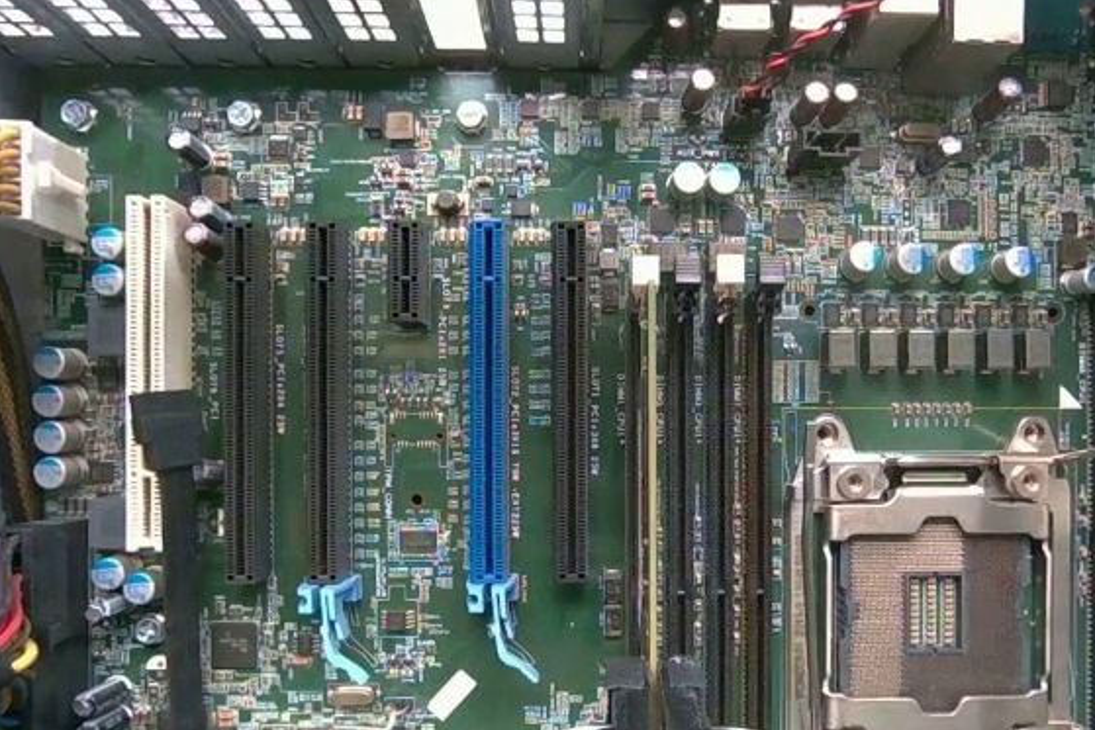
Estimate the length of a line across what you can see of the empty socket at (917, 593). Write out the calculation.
Real span: about 6.5 cm
Endpoints: (834, 593), (1071, 595)
Span in pixels = sqrt((1071 - 834)^2 + (595 - 593)^2) = 237 px
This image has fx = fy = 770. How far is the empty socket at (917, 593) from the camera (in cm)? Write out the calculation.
Distance = focal length * real span / span in pixels = 770 * 6.5 / 237 = 21.1 cm
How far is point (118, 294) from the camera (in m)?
0.19
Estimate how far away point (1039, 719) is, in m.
0.20
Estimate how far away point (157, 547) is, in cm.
18.4
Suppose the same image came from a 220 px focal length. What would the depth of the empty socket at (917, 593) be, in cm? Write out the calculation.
Distance = focal length * real span / span in pixels = 220 * 6.5 / 237 = 6.0 cm
